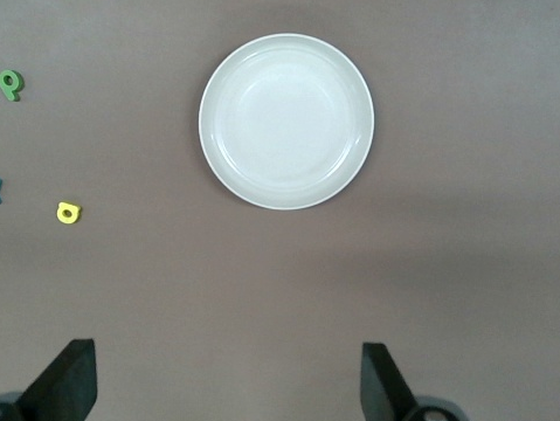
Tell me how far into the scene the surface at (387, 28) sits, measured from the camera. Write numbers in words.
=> twenty inches
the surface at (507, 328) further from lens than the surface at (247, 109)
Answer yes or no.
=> yes
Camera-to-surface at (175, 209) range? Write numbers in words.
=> twenty-two inches
